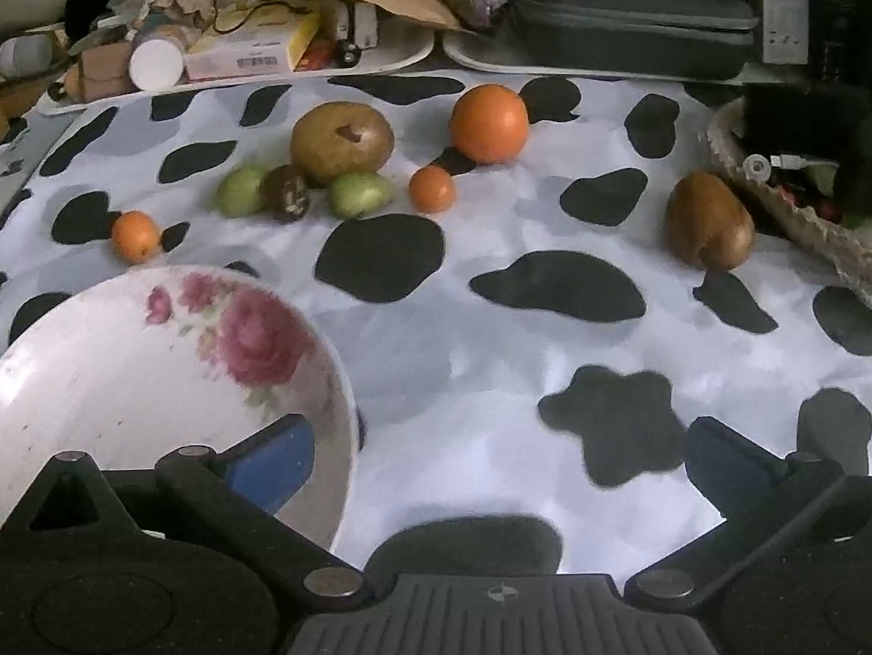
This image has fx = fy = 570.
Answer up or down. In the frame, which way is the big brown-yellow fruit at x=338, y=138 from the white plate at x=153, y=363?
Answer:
up
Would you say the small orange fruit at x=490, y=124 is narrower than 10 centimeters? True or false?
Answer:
true
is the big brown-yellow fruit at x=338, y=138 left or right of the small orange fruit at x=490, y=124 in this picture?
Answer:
left
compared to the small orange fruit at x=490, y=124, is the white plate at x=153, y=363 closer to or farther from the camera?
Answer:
closer
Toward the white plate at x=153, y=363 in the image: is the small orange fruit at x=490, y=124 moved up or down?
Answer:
down
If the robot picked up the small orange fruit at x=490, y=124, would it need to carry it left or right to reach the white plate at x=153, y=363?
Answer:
left
